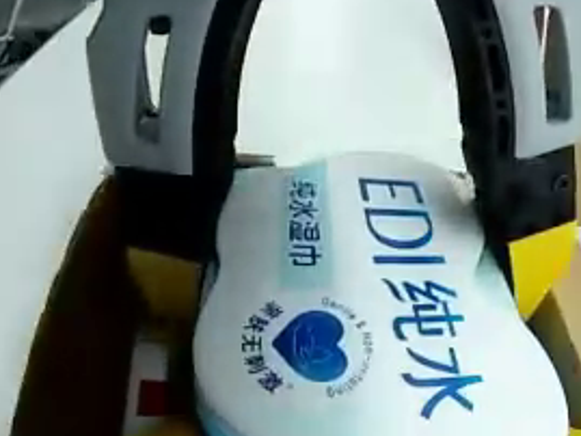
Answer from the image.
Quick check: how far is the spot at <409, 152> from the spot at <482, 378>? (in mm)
284 mm

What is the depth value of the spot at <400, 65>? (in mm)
473 mm

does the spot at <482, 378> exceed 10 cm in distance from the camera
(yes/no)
No

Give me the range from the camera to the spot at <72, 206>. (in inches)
10.6 in

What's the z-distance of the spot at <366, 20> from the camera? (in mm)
581 mm

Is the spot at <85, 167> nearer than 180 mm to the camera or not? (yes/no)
No

